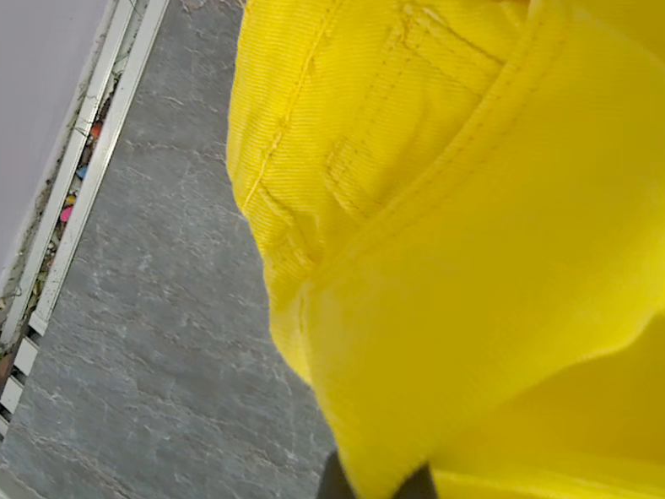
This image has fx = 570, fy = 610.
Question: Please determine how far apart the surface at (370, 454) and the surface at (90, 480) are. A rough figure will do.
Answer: I'd say 298 mm.

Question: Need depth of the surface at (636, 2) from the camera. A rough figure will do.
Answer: Maybe 168 mm.

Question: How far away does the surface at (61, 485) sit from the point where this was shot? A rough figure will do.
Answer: Roughly 347 mm from the viewpoint.

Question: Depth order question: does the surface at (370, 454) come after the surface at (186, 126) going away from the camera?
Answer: no

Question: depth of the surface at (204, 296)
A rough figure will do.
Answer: Its depth is about 275 mm.

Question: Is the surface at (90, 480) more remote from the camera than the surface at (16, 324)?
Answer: no

